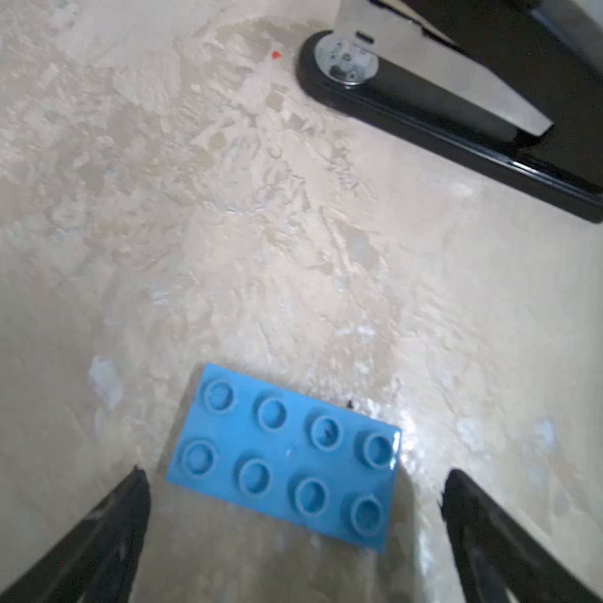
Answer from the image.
Operator: If this image were rotated a full 360 degrees, on which side of the stapler at (485, 88) would the blue lego at (286, 459) be, left or right?
Robot: left
Operator: Would nudging the blue lego at (286, 459) rightward in the camera's view give it more room from the stapler at (485, 88)?
Robot: no
Operator: In a NumPy image array indexed as img[row, col] with row 0 at the top, is the row index of the blue lego at (286, 459) smaller than that of the stapler at (485, 88)?
Robot: no
